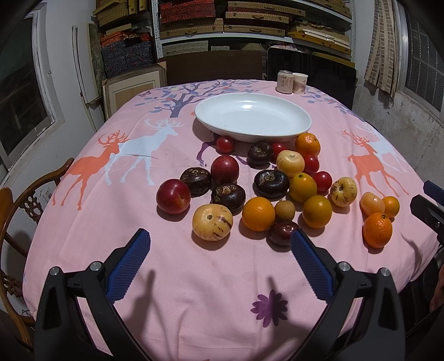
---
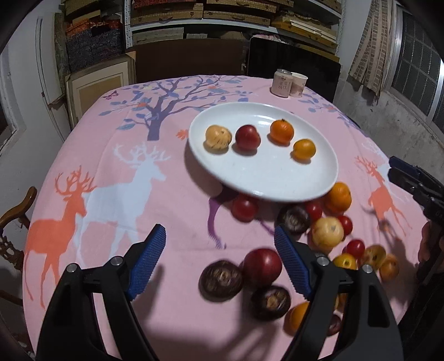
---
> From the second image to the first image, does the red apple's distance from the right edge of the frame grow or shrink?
Grow
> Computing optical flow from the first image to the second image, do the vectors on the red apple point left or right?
Right
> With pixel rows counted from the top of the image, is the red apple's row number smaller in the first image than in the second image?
No
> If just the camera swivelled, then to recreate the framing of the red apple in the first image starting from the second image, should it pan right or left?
Right
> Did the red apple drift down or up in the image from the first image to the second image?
Up
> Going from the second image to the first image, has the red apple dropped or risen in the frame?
Dropped
